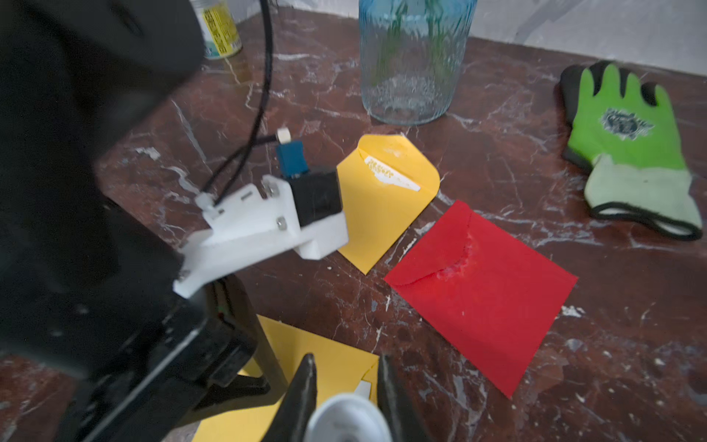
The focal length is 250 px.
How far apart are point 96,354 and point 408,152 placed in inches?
10.17

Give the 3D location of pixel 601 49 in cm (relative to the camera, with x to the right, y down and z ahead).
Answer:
(39.6, -24.9, 38.3)

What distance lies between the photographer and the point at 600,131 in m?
0.261

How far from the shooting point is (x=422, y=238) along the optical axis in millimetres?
230

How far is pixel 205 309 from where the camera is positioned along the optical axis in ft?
0.304

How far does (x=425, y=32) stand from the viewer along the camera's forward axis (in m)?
0.245

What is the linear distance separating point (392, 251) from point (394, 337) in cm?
7.0

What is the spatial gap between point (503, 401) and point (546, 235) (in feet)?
0.456

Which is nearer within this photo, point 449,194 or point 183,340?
point 183,340

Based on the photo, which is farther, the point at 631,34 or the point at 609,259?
the point at 631,34

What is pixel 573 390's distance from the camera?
163 millimetres

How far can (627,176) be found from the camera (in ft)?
0.780

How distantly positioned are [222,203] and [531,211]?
265 mm

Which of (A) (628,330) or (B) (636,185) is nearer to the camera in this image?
(A) (628,330)

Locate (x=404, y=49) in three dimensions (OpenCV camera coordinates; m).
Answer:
(0.062, -0.167, 0.257)

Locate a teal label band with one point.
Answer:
(347, 418)

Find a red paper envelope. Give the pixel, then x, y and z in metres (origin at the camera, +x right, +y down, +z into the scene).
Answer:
[482, 291], at (0.110, 0.052, 0.199)

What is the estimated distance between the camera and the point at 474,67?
38.2cm

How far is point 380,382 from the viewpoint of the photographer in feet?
0.270
